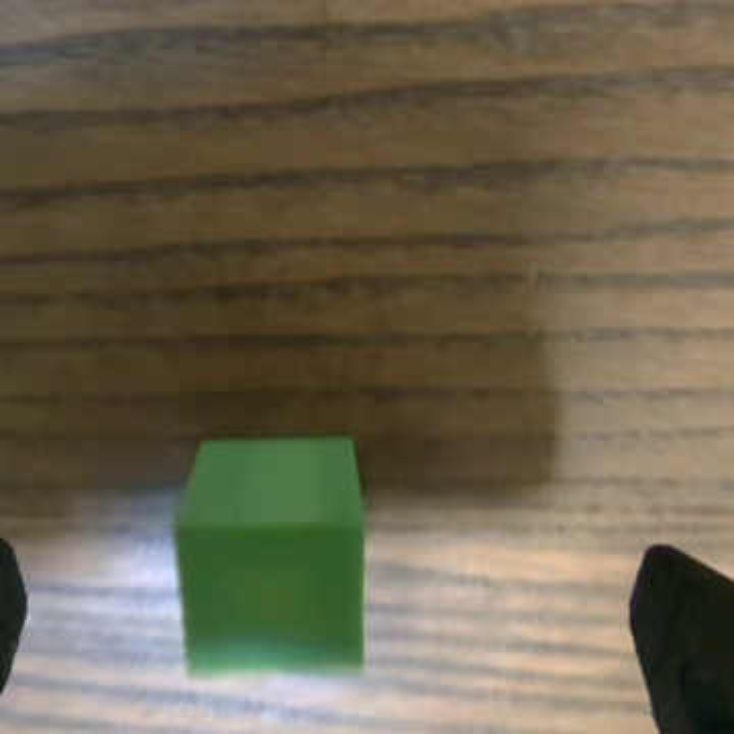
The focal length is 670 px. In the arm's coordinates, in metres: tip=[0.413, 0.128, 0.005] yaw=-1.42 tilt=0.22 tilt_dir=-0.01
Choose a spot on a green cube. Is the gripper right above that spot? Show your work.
Green cube: at (268, 551)
Where the gripper would land: (325, 579)
Offset right in the picture ≈ -0.008 m
Offset up in the picture ≈ 0.007 m
Picture right, in the arm's axes = (cos(yaw), sin(yaw)) = (cos(-1.42), sin(-1.42)) = (0.150, -0.989)
Picture up, in the arm's axes = (-sin(yaw), cos(yaw)) = (0.989, 0.150)
Move = offset right * picture right + offset up * picture up = -0.008 * (0.150, -0.989) + 0.007 * (0.989, 0.150) = (0.006, 0.009) m
New position = tip + move = (0.413, 0.128) + (0.006, 0.009) = (0.419, 0.137) m
Distance to move = sqrt(0.006^2 + 0.009^2) = 0.011 m
Lined up (within 0.02 m)? 0.011 < 0.02, so yes
